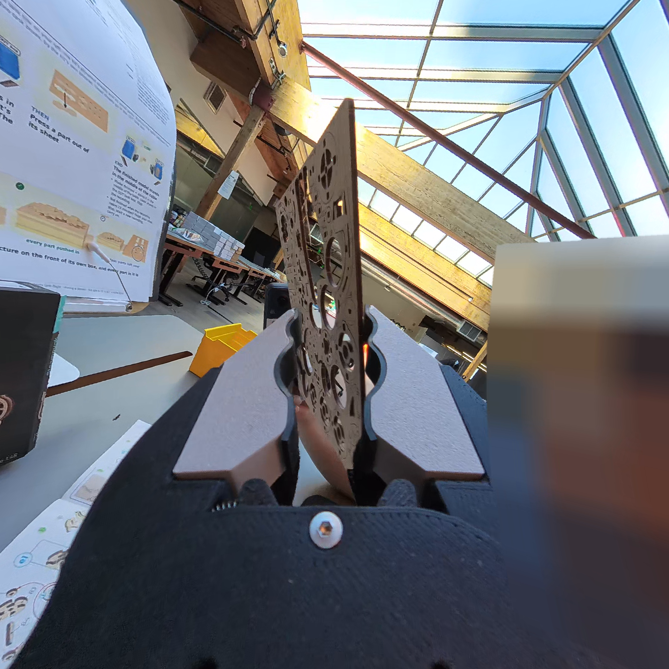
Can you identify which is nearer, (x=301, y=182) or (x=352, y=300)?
(x=352, y=300)

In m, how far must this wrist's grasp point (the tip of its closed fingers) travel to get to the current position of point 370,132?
5.13

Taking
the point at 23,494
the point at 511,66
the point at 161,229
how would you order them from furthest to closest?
the point at 511,66, the point at 161,229, the point at 23,494

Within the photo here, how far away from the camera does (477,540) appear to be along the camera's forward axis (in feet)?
0.16

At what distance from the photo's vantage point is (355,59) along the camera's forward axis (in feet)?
15.56

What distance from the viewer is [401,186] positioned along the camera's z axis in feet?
14.16

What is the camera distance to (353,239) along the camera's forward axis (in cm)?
12.0

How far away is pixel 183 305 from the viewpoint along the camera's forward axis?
334.4 centimetres

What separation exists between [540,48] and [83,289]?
269.24 inches

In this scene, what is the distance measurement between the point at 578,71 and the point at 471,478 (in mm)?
7217

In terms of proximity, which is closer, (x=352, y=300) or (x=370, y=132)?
(x=352, y=300)

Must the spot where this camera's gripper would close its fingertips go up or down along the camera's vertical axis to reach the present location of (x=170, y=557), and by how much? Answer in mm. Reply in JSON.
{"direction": "down", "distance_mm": 52}

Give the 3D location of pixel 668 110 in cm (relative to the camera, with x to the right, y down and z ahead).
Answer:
(424.0, -284.4, 356.0)

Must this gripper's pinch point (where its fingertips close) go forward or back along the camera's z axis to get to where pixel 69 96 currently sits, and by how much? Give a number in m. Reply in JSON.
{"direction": "forward", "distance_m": 0.132}

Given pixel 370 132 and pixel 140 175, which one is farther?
pixel 370 132

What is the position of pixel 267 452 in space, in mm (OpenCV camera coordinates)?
(-16, 29, 68)

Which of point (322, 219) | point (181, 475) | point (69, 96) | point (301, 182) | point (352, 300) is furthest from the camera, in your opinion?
point (69, 96)

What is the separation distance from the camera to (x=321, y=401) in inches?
8.15

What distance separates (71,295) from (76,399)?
6.09 inches

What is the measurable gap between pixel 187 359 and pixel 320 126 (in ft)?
15.80

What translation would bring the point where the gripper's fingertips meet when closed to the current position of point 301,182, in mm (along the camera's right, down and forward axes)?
(-22, -89, 38)

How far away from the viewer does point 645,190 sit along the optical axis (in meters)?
4.22

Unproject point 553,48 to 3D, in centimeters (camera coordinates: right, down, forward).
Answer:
(335.2, -438.8, 430.3)

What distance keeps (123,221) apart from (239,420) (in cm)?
43.8

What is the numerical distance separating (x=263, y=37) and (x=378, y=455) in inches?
200.87

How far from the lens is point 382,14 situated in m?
3.98

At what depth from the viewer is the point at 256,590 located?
0.142 ft
